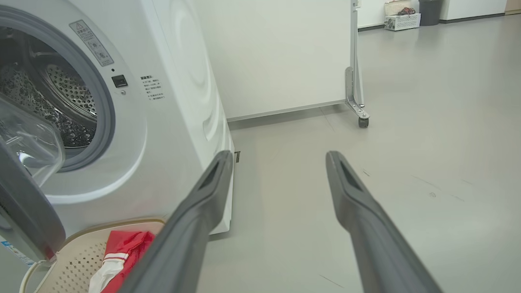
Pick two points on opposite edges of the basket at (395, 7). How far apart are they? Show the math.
True size: about 34.6 cm
Endpoints: (385, 9), (410, 5)
Size in pixels = sqrt((410 - 385)^2 + (9 - 5)^2) = 25 px
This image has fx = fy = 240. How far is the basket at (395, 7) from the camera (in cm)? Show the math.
Distance from the camera = focal length * true size / size in pixels = 240 * 34.6 / 25 = 332.2 cm
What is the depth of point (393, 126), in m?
1.067
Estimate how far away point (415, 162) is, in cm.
83.2
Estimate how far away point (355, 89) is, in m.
1.188
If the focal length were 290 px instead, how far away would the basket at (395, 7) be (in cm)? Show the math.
Distance from the camera = focal length * true size / size in pixels = 290 * 34.6 / 25 = 401.4 cm
